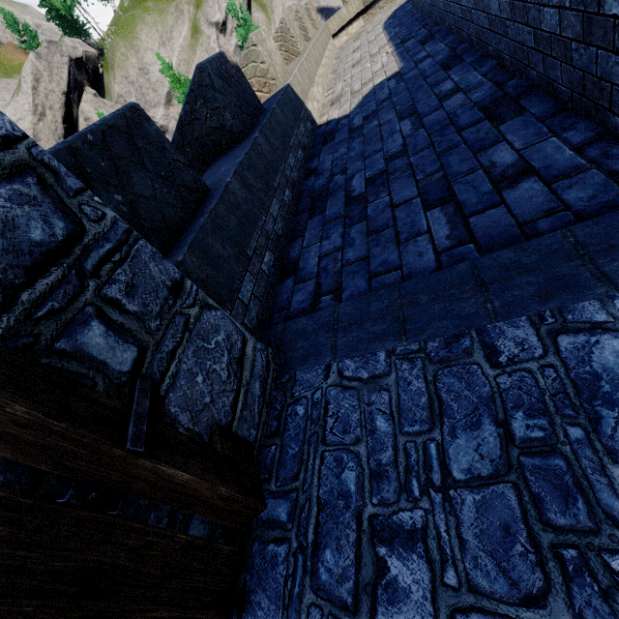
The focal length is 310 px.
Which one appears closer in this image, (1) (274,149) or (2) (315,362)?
(2) (315,362)

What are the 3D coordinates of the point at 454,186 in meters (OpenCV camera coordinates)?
(1.33, -1.14, 2.86)

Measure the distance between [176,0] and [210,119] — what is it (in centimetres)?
5127

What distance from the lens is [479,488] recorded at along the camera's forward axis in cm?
134

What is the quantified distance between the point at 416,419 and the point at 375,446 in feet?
0.88

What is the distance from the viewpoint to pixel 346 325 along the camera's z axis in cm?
241

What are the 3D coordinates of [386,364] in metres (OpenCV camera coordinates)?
(0.50, 0.35, 2.00)

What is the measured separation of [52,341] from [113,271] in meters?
0.44

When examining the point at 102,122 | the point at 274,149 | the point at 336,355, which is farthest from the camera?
the point at 274,149

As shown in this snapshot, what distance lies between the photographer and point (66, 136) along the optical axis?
35.8 metres

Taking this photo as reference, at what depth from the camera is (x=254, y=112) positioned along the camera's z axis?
5.01 metres

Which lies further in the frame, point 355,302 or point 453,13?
point 453,13

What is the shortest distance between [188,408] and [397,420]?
3.79 ft

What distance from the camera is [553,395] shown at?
4.64 ft

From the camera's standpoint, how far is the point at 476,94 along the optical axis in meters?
3.79

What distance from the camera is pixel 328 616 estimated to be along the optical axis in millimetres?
1345

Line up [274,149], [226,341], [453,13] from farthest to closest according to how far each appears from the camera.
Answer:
[453,13]
[274,149]
[226,341]

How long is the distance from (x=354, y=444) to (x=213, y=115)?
4.67 metres

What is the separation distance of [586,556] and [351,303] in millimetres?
1834

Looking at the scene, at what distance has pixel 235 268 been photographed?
9.55 feet

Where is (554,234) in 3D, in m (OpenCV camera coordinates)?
(1.53, -0.47, 1.93)

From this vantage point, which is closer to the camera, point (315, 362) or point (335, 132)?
point (315, 362)

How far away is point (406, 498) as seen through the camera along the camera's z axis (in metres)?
1.47
